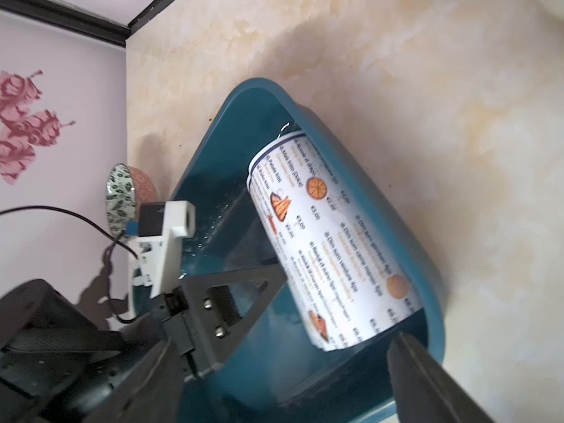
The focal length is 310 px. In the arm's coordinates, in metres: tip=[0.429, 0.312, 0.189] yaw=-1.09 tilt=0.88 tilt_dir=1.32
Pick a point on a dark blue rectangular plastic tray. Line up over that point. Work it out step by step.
Dark blue rectangular plastic tray: at (291, 397)
Spot straight below the gripper: (443, 274)
Error right in the picture ≈ -0.147 m
Error up in the picture ≈ -0.135 m
Picture right, in the arm's axes = (cos(yaw), sin(yaw)) = (cos(-1.09), sin(-1.09)) = (0.462, -0.887)
Picture up, in the arm's axes = (-sin(yaw), cos(yaw)) = (0.887, 0.462)
Move = error right × picture right + error up × picture up = -0.147 × (0.462, -0.887) + (-0.135) × (0.887, 0.462) = (-0.188, 0.068) m
New position = tip + move = (0.429, 0.312) + (-0.188, 0.068) = (0.241, 0.380) m
Length of the move = √((-0.188)² + 0.068²) = 0.200 m
Lined up before moving (within 0.02 m)? 0.200 ≥ 0.02, so no
